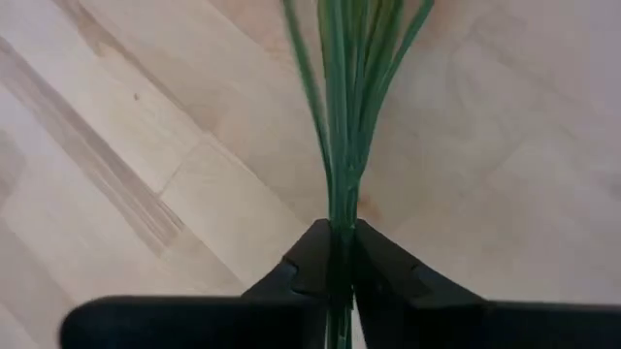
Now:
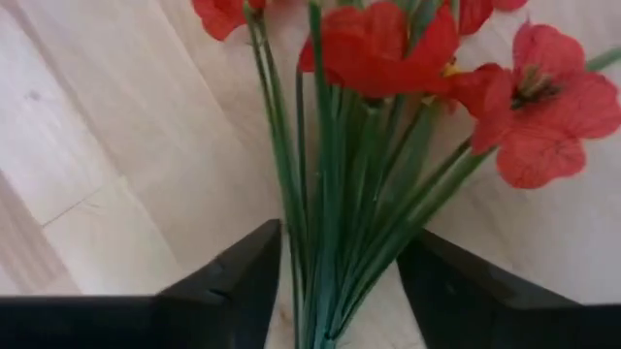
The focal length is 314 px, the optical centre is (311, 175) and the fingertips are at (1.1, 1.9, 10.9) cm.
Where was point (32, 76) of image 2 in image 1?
[133, 83]
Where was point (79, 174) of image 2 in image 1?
[177, 142]
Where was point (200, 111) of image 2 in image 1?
[250, 61]
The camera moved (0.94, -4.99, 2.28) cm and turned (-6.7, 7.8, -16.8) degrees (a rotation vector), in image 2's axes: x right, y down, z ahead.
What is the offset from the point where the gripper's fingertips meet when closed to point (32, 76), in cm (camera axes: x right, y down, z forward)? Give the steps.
Match in image 1: (133, 83)
Lens distortion: small
Corrected for the turn = (133, 83) rotated by (6.7, -7.8, 16.8) degrees = (106, -31)
Parallax in y = -31 - 76 = -107 px
Pixels from centre = -31 - 175 = -206 px
Depth = (focal length * move down - pixels from centre * move ahead) / parallax = (314 * (-4.99) - (-206) * 2.28) / (-107) = (-1566.86 - (-469.68)) / (-107) = -1097.18 / (-107) = 10.3 cm
Right of the camera: about -9.3 cm
Down from the camera: about -3.3 cm
Offset = (right, down, depth) - fingertips = (-9.3, -3.3, 10.3) - (1.1, 1.9, 10.9) = (-10.4, -5.2, -0.6) cm
Between the fingers? no
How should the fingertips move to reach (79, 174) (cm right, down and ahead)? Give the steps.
Match in image 1: (177, 142)
Lens distortion: small
Corrected for the turn = (177, 142) rotated by (6.7, -7.8, 16.8) degrees = (142, 53)
Parallax in y = 53 - 174 = -121 px
Pixels from centre = 53 - 175 = -122 px
Depth = (focal length * move down - pixels from centre * move ahead) / parallax = (314 * (-4.99) - (-122) * 2.28) / (-121) = (-1566.86 - (-278.16)) / (-121) = -1288.7 / (-121) = 10.7 cm
Right of the camera = (x - centre x) * depth / focal length = (79 - 311) * 10.7 / 314 = -7.9 cm
Down from the camera = (y - centre y) * depth / focal length = (174 - 175) * 10.7 / 314 = 0.0 cm
Offset = (right, down, depth) - fingertips = (-7.9, 0.0, 10.7) - (1.1, 1.9, 10.9) = (-9.0, -1.9, -0.2) cm
Between the fingers? no
